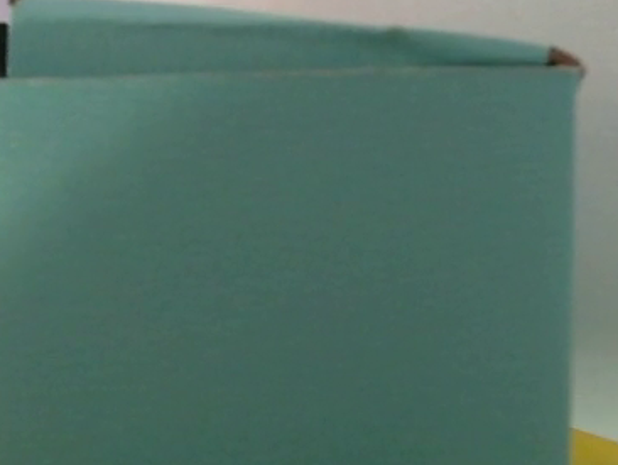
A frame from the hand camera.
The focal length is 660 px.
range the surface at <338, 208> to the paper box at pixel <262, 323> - 1 cm
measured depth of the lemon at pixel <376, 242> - not visible
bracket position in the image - no bracket in view
